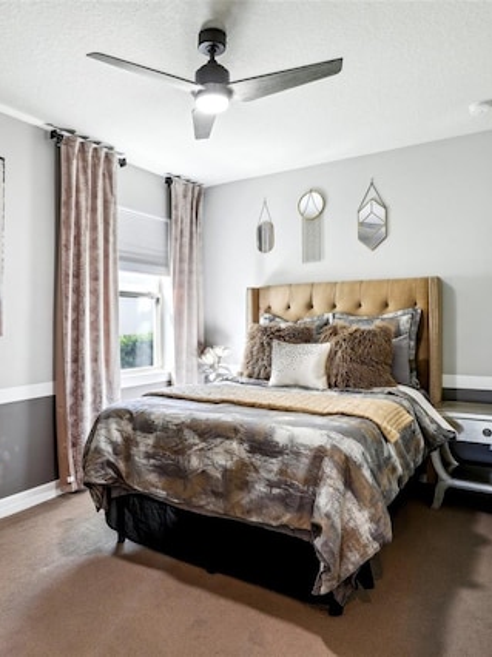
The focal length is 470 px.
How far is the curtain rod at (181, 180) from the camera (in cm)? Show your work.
Endpoints: (165, 183), (202, 183)
True size ≈ 36.0 cm
Size in the image = 202 - 165 = 37 px
Distance from the camera = focal length * true size / size in the image = 470 * 36.0 / 37 = 457.3 cm
